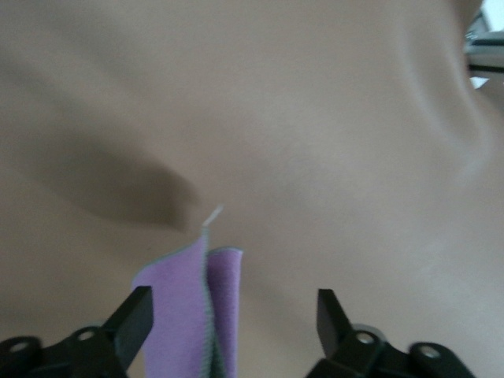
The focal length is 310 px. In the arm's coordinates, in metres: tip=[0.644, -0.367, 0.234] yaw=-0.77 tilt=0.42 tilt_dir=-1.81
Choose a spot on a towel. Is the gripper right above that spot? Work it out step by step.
Towel: at (185, 315)
Spot straight below the gripper: (203, 164)
Gap right in the image ~ -0.029 m
Gap up in the image ~ -0.029 m
Image right, in the arm's axes = (cos(yaw), sin(yaw)) = (cos(-0.77), sin(-0.77)) = (0.718, -0.696)
Image up, in the arm's axes = (-sin(yaw), cos(yaw)) = (0.696, 0.718)
Move = gap right * image right + gap up * image up = -0.029 * (0.718, -0.696) + (-0.029) * (0.696, 0.718) = (-0.041, -0.001) m
Goal = tip + move = (0.644, -0.367) + (-0.041, -0.001) = (0.603, -0.368) m
Distance to move = sqrt((-0.041)**2 + (-0.001)**2) = 0.041 m
Lined up (within 0.02 m)? 0.041 >= 0.02, so no
